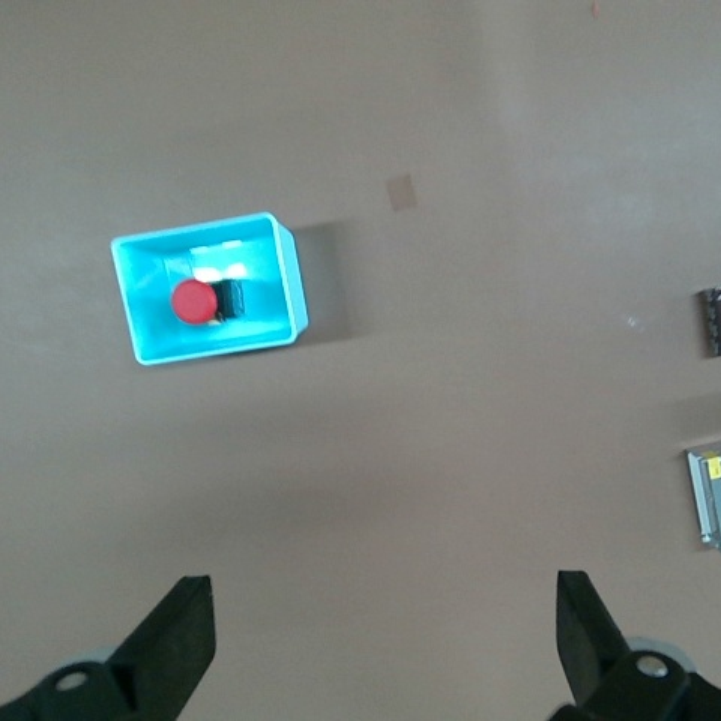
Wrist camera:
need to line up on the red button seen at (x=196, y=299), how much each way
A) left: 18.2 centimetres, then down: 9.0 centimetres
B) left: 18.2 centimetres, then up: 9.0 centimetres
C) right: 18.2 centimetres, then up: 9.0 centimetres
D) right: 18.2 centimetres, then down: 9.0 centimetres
B
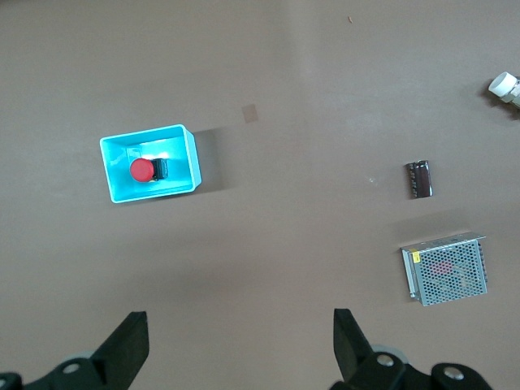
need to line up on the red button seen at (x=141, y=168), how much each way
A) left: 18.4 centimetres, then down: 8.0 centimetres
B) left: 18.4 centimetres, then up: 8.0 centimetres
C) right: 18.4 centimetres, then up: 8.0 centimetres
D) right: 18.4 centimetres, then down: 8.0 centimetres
B
